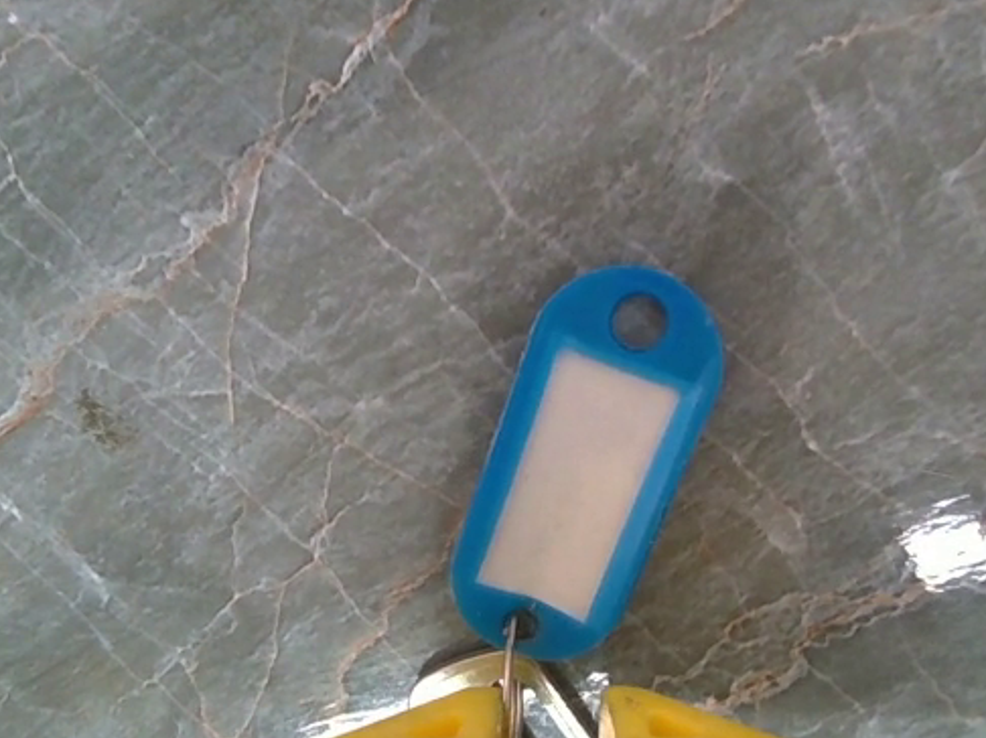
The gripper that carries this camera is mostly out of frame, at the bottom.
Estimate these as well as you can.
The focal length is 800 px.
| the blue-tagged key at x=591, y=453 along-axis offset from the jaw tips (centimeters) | 1.1 |
